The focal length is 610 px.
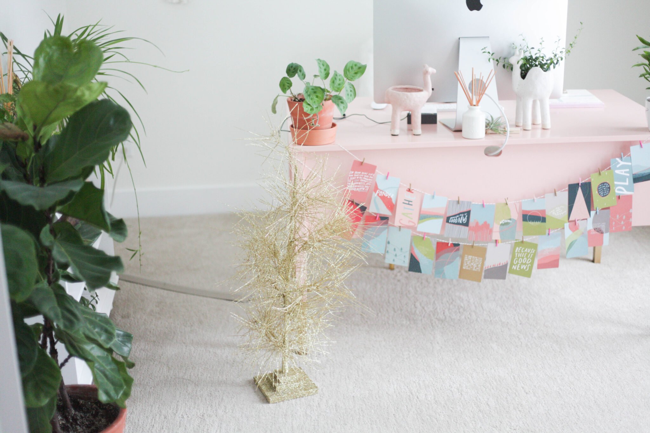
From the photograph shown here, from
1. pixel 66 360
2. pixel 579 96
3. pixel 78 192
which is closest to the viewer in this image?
pixel 78 192

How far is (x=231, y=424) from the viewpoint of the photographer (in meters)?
1.64

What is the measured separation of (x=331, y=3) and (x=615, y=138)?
5.32 ft

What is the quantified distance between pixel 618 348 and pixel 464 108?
920 mm

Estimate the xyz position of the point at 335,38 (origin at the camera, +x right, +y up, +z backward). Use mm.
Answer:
(51, 889, -3020)

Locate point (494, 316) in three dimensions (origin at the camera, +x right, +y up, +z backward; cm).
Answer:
(60, -36, -216)

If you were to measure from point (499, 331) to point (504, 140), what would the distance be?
2.17ft

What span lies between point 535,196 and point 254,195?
5.49 feet

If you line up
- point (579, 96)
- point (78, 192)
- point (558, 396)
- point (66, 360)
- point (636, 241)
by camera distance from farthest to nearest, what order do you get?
point (636, 241) → point (579, 96) → point (558, 396) → point (66, 360) → point (78, 192)

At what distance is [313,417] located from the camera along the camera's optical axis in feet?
5.46

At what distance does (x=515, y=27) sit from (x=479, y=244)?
964mm

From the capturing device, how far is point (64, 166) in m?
0.99

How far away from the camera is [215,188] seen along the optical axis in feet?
10.5

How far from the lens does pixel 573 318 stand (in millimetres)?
2137

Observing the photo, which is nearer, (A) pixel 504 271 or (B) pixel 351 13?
(A) pixel 504 271

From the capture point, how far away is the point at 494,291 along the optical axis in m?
2.34

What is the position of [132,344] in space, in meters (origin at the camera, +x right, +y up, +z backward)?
(-0.64, -0.42, -2.00)

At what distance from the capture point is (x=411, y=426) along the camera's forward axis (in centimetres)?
162

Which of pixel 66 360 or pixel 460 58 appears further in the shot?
pixel 460 58

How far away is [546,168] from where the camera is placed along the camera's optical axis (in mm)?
1919

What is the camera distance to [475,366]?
1873mm

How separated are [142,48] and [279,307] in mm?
1807

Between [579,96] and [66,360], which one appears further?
[579,96]
